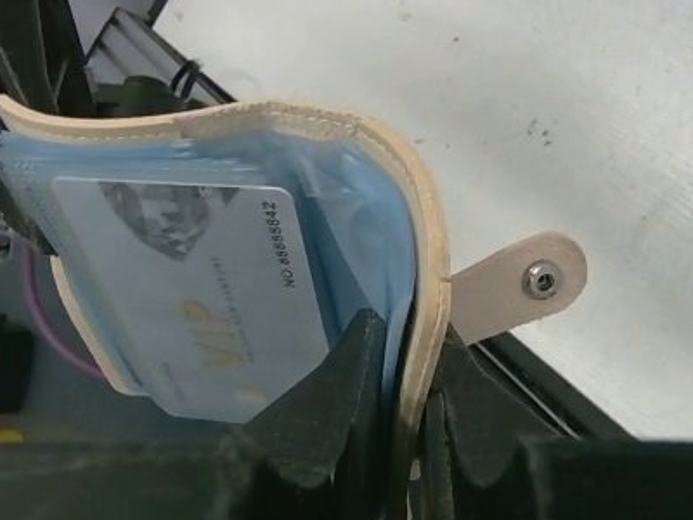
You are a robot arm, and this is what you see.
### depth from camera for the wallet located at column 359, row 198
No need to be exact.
0.14 m

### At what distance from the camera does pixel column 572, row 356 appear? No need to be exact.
0.41 m

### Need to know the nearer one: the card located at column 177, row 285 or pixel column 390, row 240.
pixel column 390, row 240

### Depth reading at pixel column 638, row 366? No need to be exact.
0.39 m

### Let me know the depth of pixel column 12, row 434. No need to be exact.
0.72 m

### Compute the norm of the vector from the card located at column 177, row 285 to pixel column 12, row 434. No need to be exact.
0.64 m

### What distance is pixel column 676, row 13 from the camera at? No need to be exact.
0.40 m

